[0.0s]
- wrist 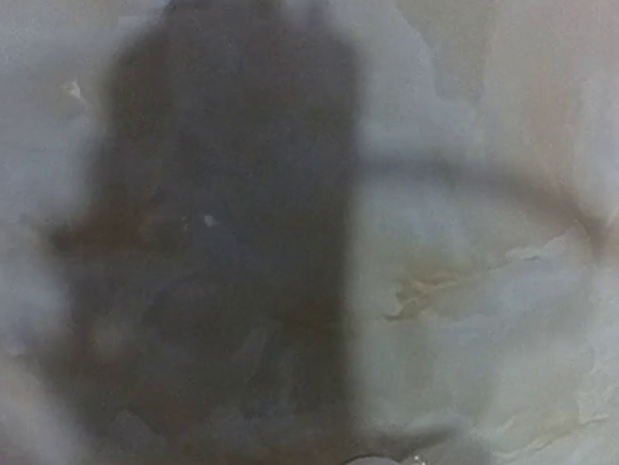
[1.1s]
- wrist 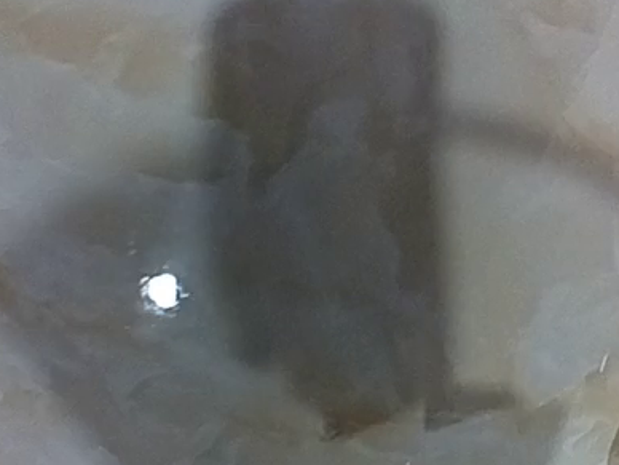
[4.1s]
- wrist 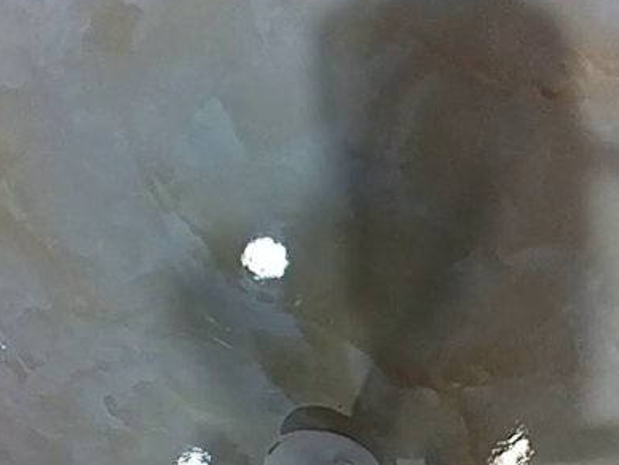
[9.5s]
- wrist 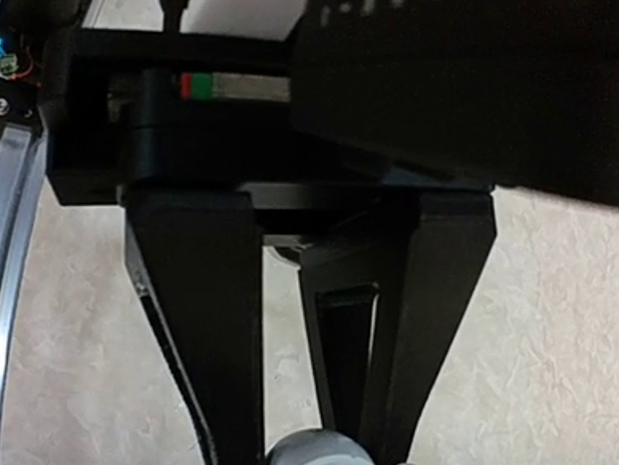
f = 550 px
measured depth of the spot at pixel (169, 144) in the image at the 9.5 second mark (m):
0.083
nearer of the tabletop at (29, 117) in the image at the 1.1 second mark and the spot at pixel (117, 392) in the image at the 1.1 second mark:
tabletop at (29, 117) in the image at the 1.1 second mark
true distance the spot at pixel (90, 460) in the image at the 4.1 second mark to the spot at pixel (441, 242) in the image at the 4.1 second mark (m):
0.106
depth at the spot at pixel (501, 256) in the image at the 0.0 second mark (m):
0.094
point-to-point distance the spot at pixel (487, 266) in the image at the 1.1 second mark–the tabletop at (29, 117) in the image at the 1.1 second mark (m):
0.085
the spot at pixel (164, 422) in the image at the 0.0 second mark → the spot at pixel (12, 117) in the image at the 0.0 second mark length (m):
0.057
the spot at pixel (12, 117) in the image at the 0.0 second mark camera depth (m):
0.071
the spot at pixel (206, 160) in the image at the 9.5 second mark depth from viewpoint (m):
0.085
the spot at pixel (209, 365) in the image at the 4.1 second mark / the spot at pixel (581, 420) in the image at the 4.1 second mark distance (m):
0.074
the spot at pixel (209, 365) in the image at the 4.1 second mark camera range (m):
0.104
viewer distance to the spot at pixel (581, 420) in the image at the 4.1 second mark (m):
0.092
